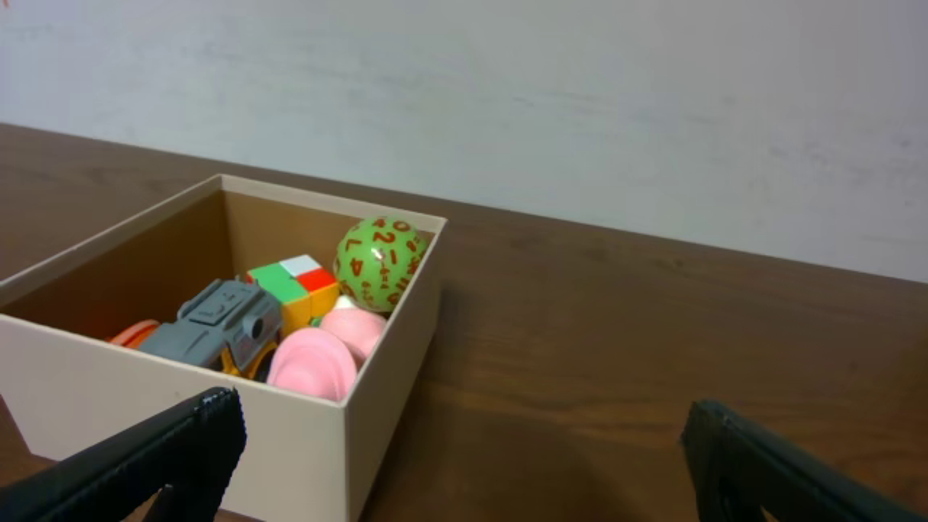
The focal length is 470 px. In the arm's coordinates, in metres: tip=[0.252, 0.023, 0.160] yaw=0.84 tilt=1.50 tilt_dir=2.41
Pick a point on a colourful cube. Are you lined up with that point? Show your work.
Colourful cube: at (295, 280)
Spot straight below the gripper: below the image
Gap right in the image ~ -0.113 m
Gap up in the image ~ 0.219 m
Image right, in the arm's axes = (cos(yaw), sin(yaw)) = (cos(0.84), sin(0.84)) = (0.667, 0.745)
Image up, in the arm's axes = (-sin(yaw), cos(yaw)) = (-0.745, 0.667)
Move = gap right * image right + gap up * image up = -0.113 * (0.667, 0.745) + 0.219 * (-0.745, 0.667) = (-0.239, 0.062) m
Target = tip + move = (0.252, 0.023) + (-0.239, 0.062) = (0.013, 0.085) m
Length of the move = sqrt((-0.239)**2 + 0.062**2) = 0.247 m
Lined up (within 0.02 m)? 0.247 >= 0.02, so no
